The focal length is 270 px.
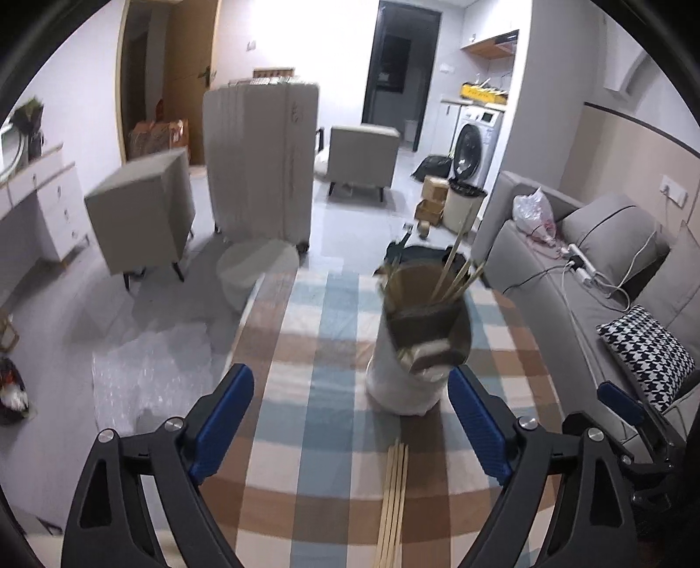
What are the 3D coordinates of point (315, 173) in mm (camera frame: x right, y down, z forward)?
(-274, -1027, 2034)

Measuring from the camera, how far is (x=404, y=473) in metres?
0.284

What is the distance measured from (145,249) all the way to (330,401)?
3.039 feet

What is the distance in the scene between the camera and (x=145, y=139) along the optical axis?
1.510m

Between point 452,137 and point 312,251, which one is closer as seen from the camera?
point 312,251

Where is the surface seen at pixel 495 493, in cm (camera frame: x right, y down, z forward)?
(20.2, 26.9, 25.8)

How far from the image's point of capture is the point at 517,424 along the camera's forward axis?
0.221 ft

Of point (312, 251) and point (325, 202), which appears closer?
point (312, 251)

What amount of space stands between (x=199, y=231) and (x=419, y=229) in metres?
1.197

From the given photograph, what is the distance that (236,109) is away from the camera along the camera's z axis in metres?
0.639

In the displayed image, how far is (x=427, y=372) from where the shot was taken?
286 mm

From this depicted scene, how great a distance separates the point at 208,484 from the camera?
9.41 inches

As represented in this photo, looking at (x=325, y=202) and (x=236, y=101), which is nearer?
(x=236, y=101)

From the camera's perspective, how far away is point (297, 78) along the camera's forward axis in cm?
185.4

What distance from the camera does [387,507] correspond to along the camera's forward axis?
251mm

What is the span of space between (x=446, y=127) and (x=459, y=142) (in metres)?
0.945

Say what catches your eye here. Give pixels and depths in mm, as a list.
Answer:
- holder [415,348]: 303 mm
- checked tablecloth [315,348]: 417 mm

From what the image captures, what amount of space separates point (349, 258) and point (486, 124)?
1.348 meters
